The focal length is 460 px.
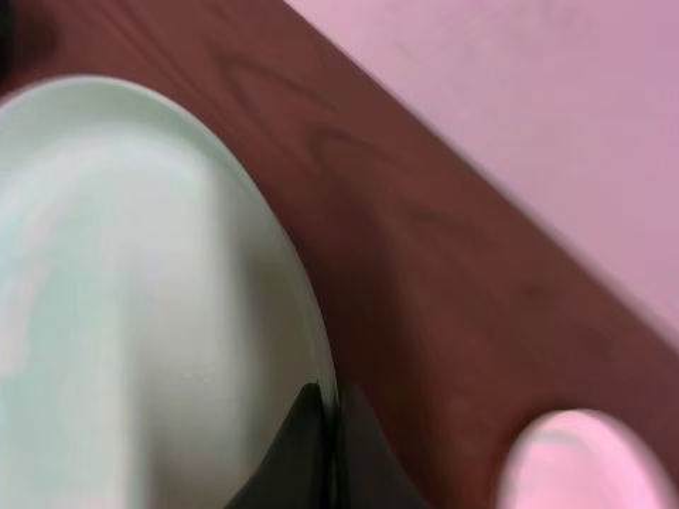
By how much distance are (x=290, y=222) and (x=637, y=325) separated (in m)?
0.38

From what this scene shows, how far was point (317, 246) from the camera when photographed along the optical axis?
33.9cm

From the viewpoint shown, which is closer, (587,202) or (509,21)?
(509,21)

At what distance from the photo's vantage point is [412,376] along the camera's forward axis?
33.5 cm

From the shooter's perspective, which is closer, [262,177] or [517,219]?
[262,177]

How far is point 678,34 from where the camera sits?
30.1 cm

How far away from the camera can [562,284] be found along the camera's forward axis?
17.57 inches

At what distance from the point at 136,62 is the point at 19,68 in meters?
0.07

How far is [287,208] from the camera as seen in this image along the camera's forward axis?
33.9 centimetres

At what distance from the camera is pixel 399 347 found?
33.9cm

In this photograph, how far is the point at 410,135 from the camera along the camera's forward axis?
1.397 feet

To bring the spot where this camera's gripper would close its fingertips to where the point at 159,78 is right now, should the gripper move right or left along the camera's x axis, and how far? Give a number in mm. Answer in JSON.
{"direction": "left", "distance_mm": 128}

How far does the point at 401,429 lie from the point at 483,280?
152mm

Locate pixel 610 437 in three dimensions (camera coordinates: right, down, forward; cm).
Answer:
(22.3, 15.1, 38.3)

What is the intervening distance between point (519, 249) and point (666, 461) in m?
0.23

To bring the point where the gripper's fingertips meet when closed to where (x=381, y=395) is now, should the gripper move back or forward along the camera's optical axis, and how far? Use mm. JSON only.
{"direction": "forward", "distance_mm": 224}

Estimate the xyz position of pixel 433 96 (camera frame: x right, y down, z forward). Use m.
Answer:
(0.084, -0.142, 0.414)

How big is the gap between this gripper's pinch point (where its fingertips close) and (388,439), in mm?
235

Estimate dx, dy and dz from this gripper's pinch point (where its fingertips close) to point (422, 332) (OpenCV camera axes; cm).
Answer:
(6.6, 2.5, 25.8)

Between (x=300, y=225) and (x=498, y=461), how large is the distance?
0.745ft

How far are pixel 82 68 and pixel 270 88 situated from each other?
137 millimetres

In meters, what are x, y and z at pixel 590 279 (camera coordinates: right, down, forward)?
(0.253, 0.025, 0.470)

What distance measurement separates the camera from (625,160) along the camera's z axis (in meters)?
0.38

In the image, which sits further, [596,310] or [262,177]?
[596,310]

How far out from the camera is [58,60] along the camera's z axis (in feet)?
0.98
